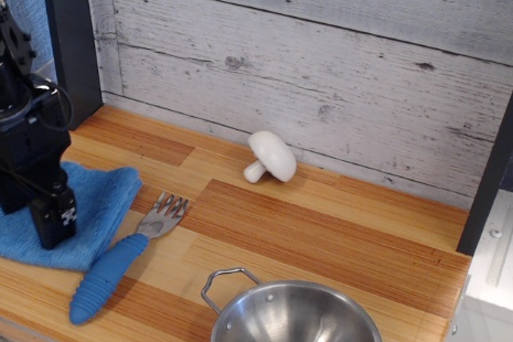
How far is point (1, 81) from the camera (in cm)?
39.7
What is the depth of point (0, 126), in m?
0.41
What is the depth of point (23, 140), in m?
0.43
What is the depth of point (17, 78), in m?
0.41
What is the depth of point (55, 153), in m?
0.45
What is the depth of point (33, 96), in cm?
42.6
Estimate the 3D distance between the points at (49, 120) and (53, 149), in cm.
2.3
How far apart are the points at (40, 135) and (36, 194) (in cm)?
4.3
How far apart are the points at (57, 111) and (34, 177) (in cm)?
4.6
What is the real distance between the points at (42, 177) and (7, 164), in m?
0.03
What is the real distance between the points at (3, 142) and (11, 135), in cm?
0.7
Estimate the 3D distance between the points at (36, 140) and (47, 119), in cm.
1.6
